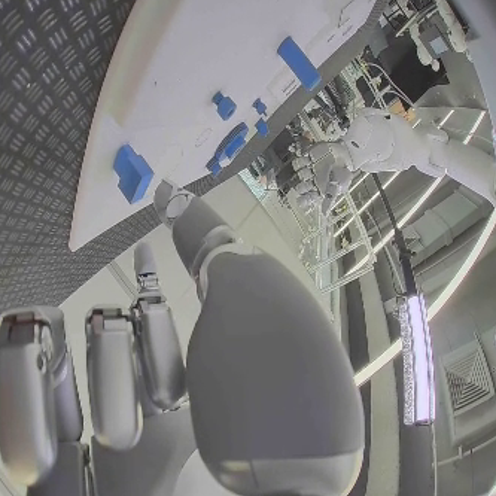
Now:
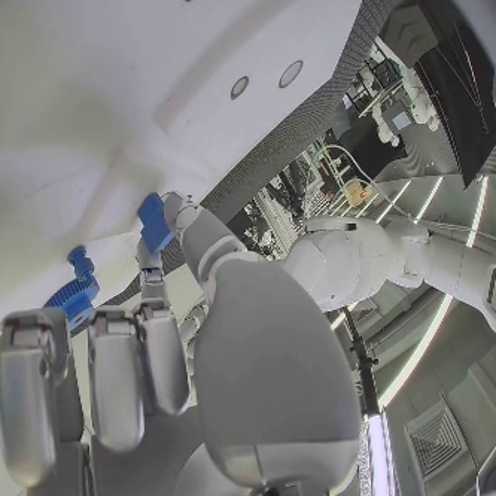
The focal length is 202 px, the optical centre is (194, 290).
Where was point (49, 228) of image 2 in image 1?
[267, 78]
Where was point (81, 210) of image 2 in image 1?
[274, 76]
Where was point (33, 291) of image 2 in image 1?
[237, 115]
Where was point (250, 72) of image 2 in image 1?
[334, 31]
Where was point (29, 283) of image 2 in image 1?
[241, 107]
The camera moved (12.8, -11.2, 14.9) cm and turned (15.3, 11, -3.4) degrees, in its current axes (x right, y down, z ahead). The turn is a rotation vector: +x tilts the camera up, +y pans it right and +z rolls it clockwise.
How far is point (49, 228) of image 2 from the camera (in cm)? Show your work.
Match in image 1: (267, 78)
Lens distortion: too large to triangulate
Depth: about 8.5 cm
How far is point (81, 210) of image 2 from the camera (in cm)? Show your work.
Match in image 1: (274, 76)
Lens distortion: too large to triangulate
Depth: about 9.5 cm
